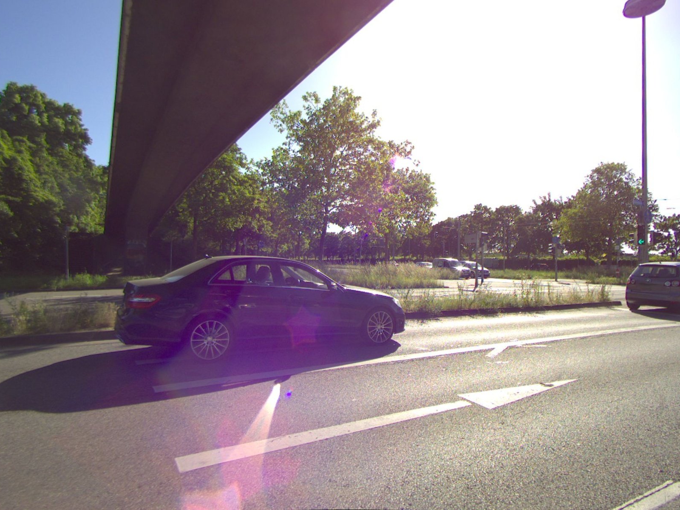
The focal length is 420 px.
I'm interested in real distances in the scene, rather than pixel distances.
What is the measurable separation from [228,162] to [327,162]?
14.7m

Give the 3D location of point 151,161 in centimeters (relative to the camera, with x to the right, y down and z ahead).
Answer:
(-812, -388, 1835)

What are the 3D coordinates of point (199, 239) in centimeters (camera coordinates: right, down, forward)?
(-1374, -146, 4126)

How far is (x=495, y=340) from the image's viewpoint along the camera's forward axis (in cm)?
722

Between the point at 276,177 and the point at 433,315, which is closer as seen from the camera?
the point at 433,315

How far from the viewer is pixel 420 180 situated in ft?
112

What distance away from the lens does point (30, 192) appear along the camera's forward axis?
24.4m

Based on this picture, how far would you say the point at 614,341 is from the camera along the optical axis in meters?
7.38

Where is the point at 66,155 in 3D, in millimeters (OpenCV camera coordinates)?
(-27000, -9453, 42224)

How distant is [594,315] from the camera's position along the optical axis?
10577 millimetres

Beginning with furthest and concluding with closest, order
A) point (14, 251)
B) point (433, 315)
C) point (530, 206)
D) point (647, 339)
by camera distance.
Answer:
point (530, 206)
point (14, 251)
point (433, 315)
point (647, 339)

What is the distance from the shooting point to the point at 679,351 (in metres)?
6.53

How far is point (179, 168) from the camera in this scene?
21.5 m

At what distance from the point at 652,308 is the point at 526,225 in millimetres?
60396

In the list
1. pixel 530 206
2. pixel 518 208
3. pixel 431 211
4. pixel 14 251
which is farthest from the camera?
pixel 518 208

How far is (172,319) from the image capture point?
5.73 m

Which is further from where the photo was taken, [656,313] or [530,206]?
[530,206]

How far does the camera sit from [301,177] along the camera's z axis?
71.6 feet

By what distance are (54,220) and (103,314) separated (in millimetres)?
24589

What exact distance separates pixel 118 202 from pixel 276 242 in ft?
99.4

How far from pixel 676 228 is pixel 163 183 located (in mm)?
68546

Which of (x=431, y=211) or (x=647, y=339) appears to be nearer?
(x=647, y=339)

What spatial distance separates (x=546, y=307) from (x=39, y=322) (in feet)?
40.3
